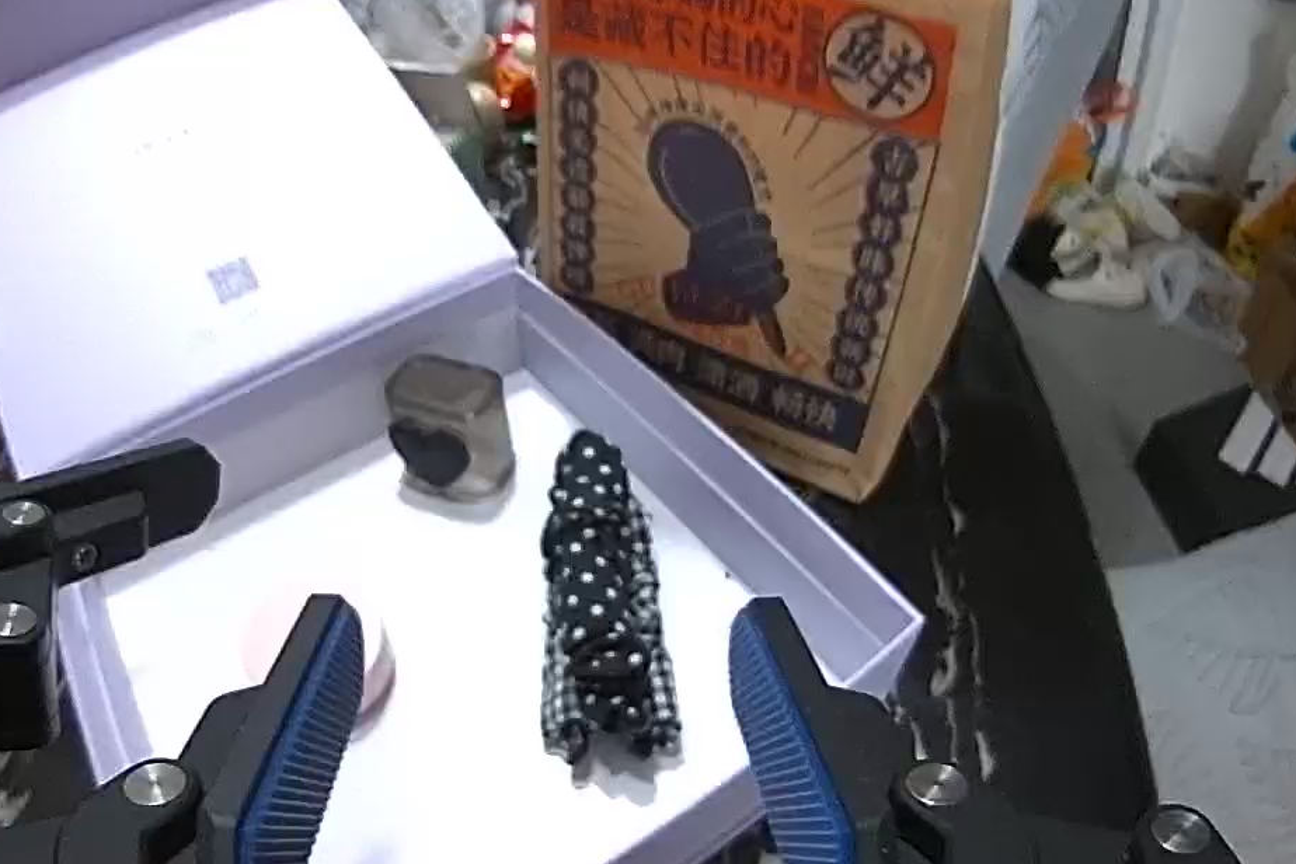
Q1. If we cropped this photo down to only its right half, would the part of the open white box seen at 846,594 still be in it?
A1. yes

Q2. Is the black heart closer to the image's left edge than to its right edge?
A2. yes

